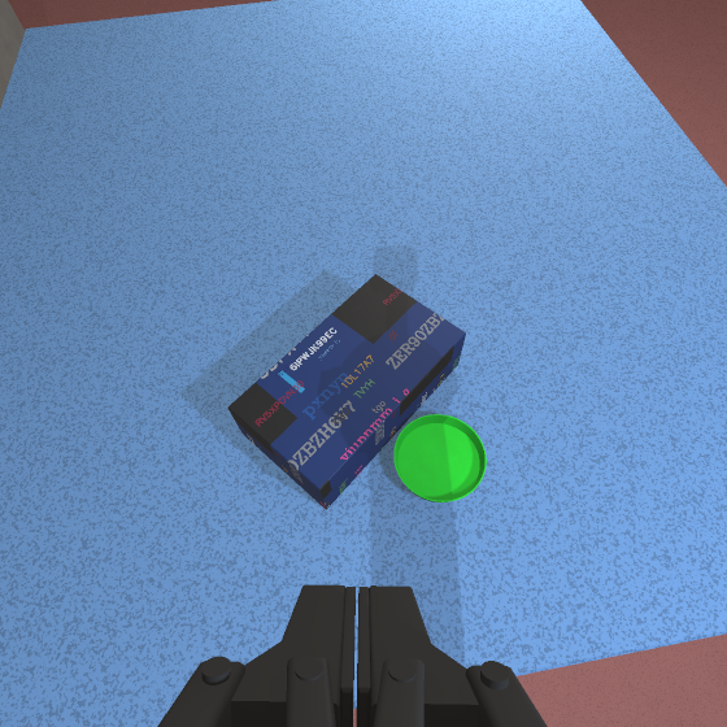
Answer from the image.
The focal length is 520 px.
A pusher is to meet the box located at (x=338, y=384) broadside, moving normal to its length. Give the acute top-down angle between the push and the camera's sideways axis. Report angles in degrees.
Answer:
44°
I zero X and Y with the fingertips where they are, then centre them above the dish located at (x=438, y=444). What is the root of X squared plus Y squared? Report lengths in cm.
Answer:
15.4 centimetres
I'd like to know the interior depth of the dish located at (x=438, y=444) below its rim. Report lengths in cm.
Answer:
1.0 centimetres
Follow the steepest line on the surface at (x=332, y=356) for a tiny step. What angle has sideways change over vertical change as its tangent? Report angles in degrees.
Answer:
90°
